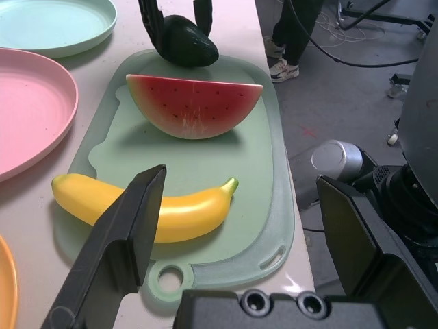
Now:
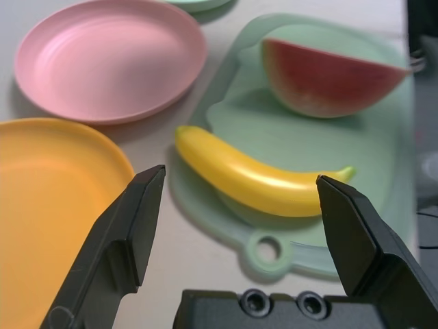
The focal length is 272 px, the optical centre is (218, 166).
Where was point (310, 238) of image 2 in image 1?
[210, 255]
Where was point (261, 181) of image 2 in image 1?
hidden
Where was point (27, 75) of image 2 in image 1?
out of view
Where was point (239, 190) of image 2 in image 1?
hidden
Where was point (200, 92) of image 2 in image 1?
[80, 136]
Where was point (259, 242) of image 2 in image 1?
[160, 274]
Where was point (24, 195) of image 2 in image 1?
out of view
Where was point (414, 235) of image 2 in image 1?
[297, 226]
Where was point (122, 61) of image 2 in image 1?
out of view
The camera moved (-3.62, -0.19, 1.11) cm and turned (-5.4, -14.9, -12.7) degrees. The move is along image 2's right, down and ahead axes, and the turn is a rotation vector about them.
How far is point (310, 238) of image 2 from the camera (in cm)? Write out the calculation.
Same point in image 1: (210, 255)
Lens distortion: small
With the camera's turn undone = (210, 255) rotated by (5.4, 14.9, 12.7) degrees = (264, 233)
Shift in x = 264 − 310 = -46 px
Pixels from centre = 264 − 218 = 46 px
Depth = (focal length × move right − pixels from centre × move ahead) ÷ shift = (272 × (-3.62) − 46 × 1.11) ÷ (-46) = (-984.64 − 51.06) ÷ (-46) = -1035.7 ÷ (-46) = 22.5 cm
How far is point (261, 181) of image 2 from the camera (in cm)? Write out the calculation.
Same point in image 1: hidden, so can't triangulate
Estimated depth ≈ 20.4 cm
